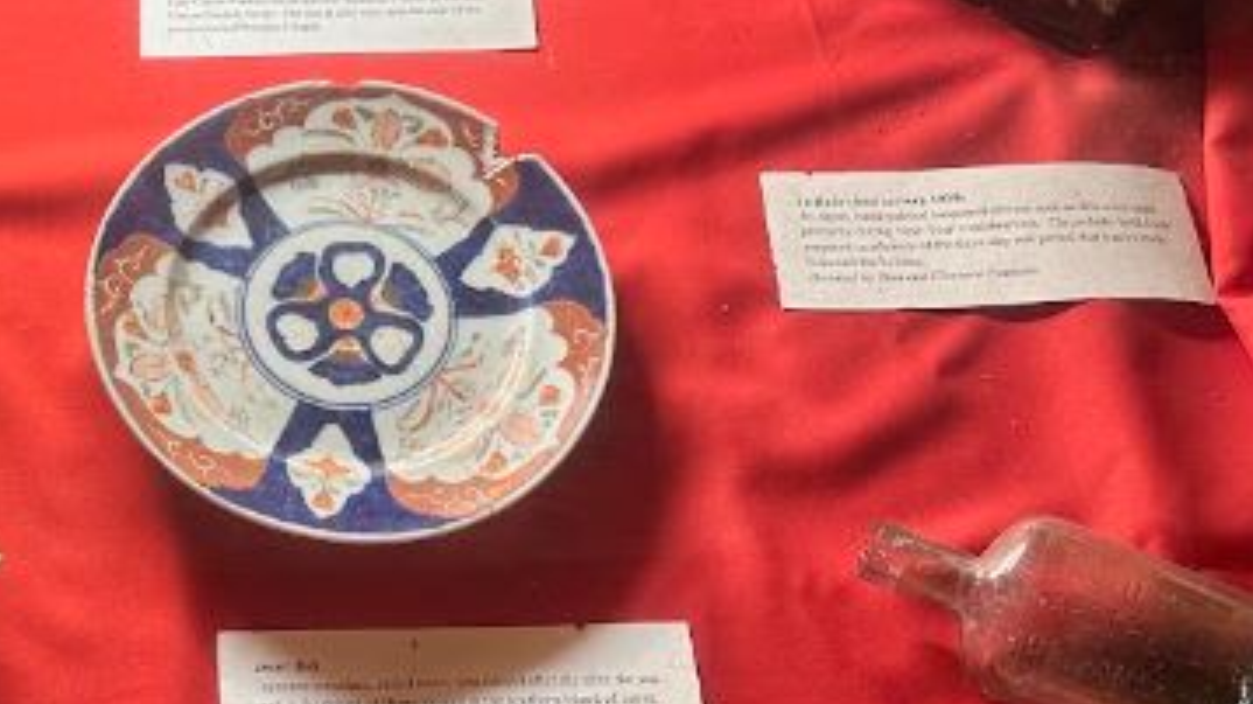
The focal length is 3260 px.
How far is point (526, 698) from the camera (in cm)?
113.2
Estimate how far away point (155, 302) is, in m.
1.202
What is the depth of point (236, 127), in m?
1.240
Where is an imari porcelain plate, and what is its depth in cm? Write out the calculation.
Position in the image: (348, 309)
Endpoints: (96, 253), (607, 366)
Apparent size = sqrt((607 - 96)**2 + (366 - 253)**2) = 523 px
Real size ~ 19.3 cm
Depth = focal length * real size / apparent size = 3260 * 19.3 / 523 = 120.3 cm
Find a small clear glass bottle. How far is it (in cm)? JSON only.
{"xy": [1128, 649], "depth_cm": 112.4}
